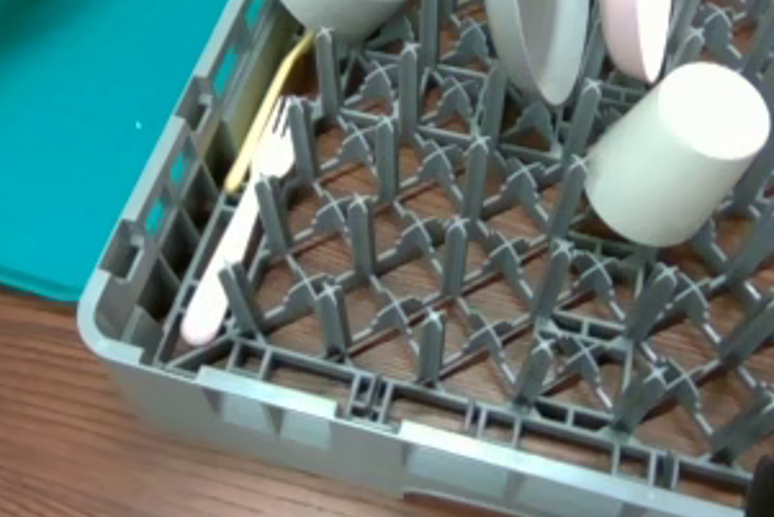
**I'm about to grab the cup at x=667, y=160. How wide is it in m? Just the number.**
0.062

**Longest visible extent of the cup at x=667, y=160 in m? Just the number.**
0.102

